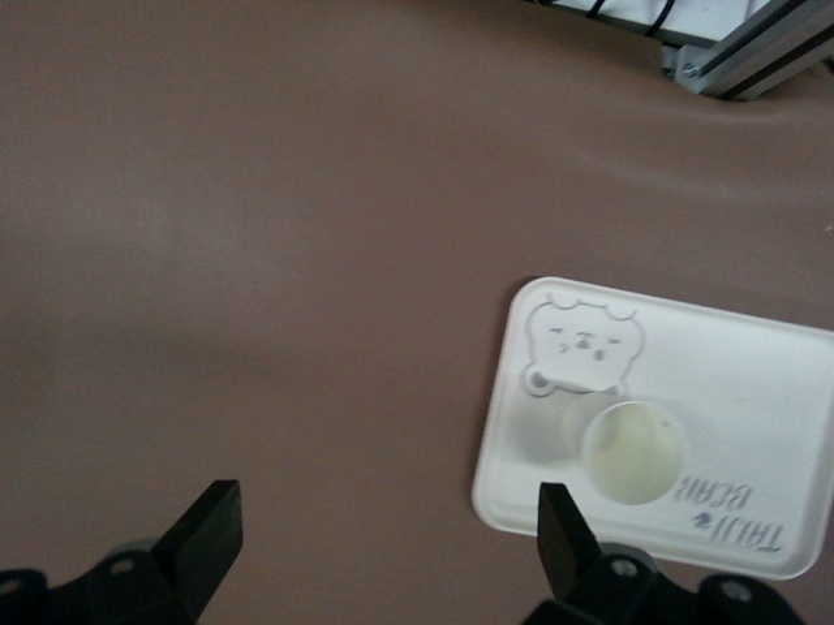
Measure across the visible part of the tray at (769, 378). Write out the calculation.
Real span ~ 21.7 cm
Edges: (641, 547), (689, 305)
Span in the image = sqrt((689 - 641)**2 + (547 - 305)**2) = 247 px
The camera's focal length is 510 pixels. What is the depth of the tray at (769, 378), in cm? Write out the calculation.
Distance from the camera = focal length * real span / span in the image = 510 * 21.7 / 247 = 44.8 cm
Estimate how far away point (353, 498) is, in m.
0.439
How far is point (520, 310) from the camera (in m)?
0.427
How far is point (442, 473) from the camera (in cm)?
43.8
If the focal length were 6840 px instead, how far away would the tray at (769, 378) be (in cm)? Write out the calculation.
Distance from the camera = focal length * real span / span in the image = 6840 * 21.7 / 247 = 600.9 cm
